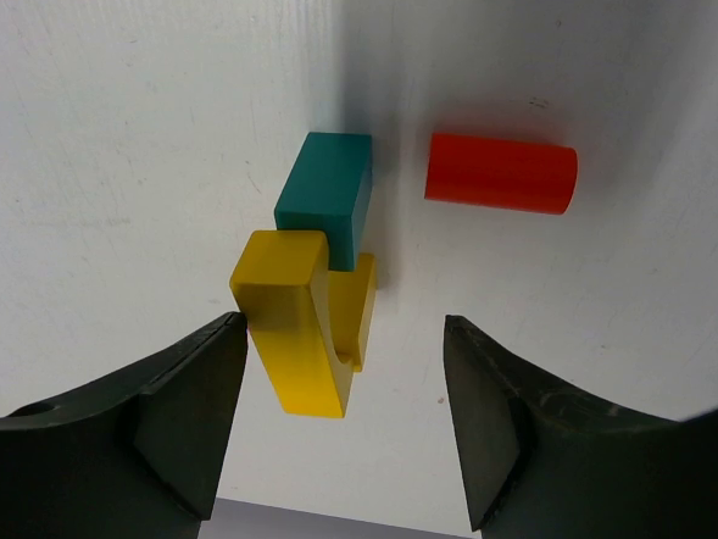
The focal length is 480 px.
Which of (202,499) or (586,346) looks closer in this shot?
(202,499)

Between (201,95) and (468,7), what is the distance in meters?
0.101

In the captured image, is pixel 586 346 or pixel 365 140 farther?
pixel 586 346

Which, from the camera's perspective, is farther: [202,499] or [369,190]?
[369,190]

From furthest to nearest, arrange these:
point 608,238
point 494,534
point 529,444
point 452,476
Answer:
point 452,476 > point 608,238 > point 494,534 > point 529,444

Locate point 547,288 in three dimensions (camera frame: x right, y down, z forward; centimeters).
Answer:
(8.9, 0.9, 22.5)

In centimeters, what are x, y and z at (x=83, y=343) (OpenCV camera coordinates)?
(-18.5, 5.0, 31.9)

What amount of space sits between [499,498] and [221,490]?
0.465 meters

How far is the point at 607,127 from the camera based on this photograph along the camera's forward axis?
6.60 inches

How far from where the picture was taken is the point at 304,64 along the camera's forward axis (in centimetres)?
16.7

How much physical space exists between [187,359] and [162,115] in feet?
0.406

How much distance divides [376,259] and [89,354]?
226mm

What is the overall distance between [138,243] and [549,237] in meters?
0.198

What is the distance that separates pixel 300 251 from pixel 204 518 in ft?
0.248

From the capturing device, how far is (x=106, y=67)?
0.179 metres

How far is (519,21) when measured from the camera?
14.8 cm

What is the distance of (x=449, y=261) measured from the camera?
0.222m

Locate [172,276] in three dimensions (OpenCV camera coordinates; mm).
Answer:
(-100, 4, 257)

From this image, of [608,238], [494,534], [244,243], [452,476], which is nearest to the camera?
[494,534]

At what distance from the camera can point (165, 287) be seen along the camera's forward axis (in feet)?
0.866

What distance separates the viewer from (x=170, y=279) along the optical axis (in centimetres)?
25.9

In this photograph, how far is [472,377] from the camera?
0.108m

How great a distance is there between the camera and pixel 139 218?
23.1 cm
